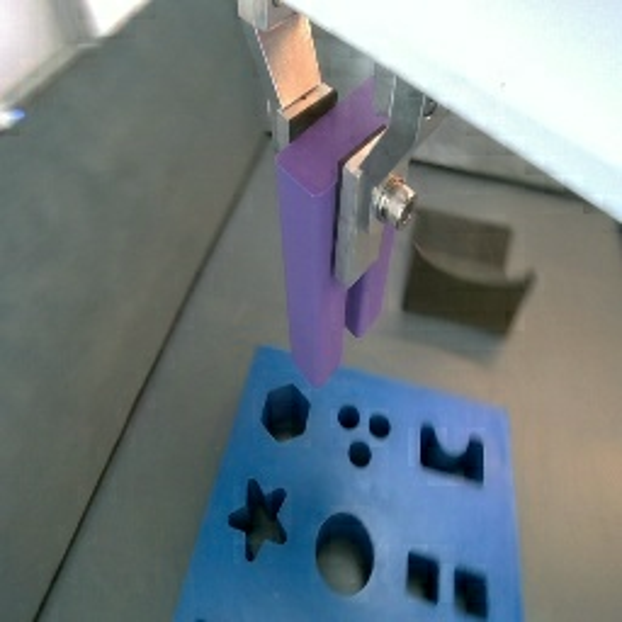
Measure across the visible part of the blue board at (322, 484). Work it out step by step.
Real span ≈ 23.2 cm
Endpoints: (217, 484), (511, 484)
Span in pixels = 511 − 217 = 294 px
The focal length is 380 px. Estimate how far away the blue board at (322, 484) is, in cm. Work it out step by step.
Depth = focal length × real span / span in pixels = 380 × 23.2 / 294 = 30.0 cm
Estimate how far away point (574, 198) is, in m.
0.543
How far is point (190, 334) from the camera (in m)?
0.436
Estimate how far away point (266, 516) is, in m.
0.332
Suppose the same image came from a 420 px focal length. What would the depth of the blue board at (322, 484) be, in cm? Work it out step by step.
Depth = focal length × real span / span in pixels = 420 × 23.2 / 294 = 33.1 cm
